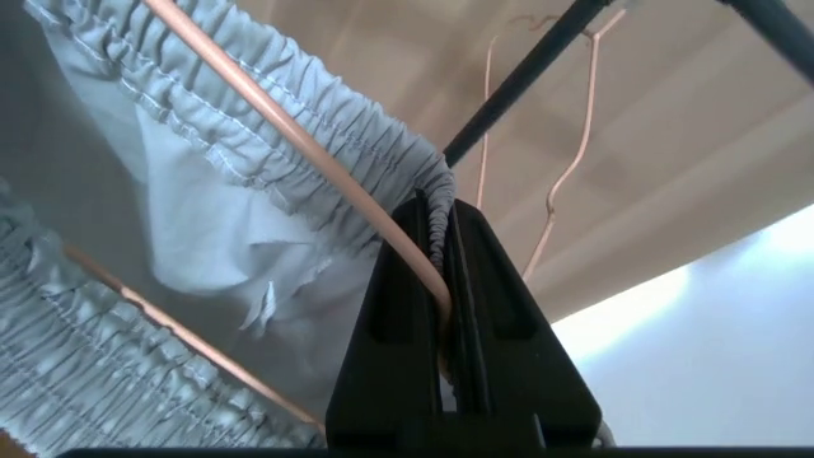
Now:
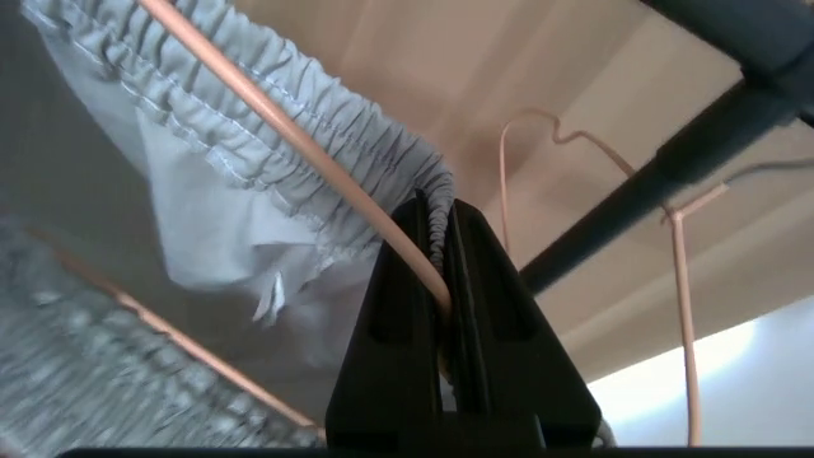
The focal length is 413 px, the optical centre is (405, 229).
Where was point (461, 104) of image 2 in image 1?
[458, 21]
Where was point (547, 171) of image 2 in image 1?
[526, 98]
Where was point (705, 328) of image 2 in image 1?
[648, 271]
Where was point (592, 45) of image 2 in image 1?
out of view
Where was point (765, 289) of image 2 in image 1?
[700, 237]
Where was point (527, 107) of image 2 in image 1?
[514, 31]
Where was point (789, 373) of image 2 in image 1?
[710, 310]
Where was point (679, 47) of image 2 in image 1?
out of view
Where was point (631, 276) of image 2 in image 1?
[590, 220]
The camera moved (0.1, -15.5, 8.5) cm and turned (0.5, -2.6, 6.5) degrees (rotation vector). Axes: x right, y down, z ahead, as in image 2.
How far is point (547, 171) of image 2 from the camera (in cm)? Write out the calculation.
Match in image 1: (526, 98)
Lens distortion: small
Corrected for the turn = (526, 98) rotated by (-0.5, 2.6, -6.5) degrees = (531, 86)
Disparity in y = 86 − 171 = -85 px
Pixels from centre = 86 − 229 = -143 px
Depth = (focal length × move down − pixels from centre × move ahead) ÷ disparity = (413 × (-15.5) − (-143) × 8.5) ÷ (-85) = (-6401.5 − (-1215.5)) ÷ (-85) = -5186 ÷ (-85) = 61.0 cm
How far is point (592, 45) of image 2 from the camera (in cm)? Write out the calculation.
Match in image 1: out of view, so can't triangulate
Depth ≈ 47.1 cm
